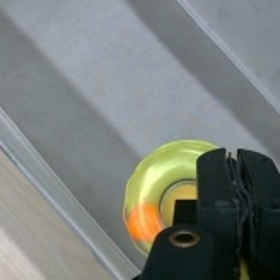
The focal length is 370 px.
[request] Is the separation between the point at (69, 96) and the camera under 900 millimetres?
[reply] yep
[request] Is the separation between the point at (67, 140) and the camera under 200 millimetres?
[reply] nope
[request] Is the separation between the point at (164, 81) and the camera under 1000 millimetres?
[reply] yep
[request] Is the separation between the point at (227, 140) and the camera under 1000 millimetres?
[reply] yep
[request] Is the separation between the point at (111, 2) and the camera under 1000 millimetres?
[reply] yep
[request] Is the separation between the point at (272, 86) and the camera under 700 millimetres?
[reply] yep
